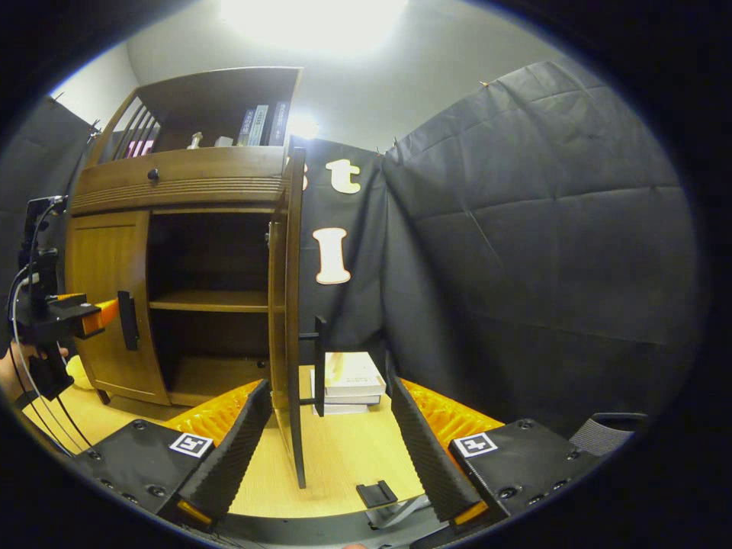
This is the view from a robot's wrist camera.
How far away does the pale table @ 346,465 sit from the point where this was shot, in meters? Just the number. 0.391
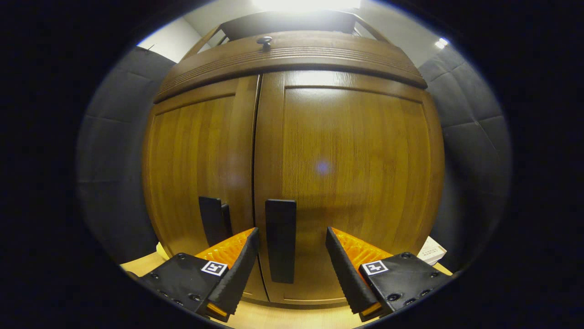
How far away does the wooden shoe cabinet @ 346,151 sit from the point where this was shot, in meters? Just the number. 0.161
